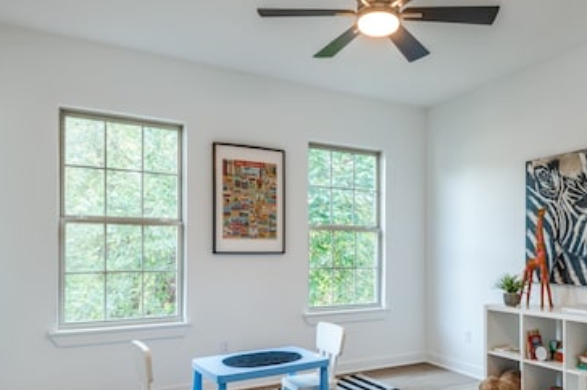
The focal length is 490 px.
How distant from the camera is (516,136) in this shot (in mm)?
4065

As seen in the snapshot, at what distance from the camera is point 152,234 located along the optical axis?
13.3 feet

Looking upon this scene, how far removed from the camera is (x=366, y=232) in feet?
16.1

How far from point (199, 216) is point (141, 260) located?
56 cm

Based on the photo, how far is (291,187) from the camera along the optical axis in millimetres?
4521

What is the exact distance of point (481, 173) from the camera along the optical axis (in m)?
4.41

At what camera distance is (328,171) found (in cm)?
480

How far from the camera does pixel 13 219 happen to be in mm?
3630

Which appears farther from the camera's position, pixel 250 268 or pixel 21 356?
pixel 250 268

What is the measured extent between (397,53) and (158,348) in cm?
294

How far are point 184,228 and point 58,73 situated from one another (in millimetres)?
1378

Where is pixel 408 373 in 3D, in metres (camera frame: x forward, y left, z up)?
(4.46, -1.11, -1.71)

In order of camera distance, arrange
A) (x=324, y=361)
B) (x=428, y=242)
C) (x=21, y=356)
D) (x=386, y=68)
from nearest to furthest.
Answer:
(x=324, y=361) < (x=21, y=356) < (x=386, y=68) < (x=428, y=242)

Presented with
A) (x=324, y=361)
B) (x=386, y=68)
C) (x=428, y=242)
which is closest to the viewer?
(x=324, y=361)

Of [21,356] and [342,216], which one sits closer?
[21,356]

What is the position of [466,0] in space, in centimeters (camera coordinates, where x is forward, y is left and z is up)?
(303, -107, 117)

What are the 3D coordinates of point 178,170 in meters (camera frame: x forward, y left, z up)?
(4.21, 0.91, 0.18)

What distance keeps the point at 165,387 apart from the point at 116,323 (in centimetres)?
62

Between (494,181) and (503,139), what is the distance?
372mm

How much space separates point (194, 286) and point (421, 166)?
2652mm

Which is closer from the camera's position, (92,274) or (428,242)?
(92,274)

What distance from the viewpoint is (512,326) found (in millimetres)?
3761

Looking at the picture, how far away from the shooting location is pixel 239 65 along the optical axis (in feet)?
14.0
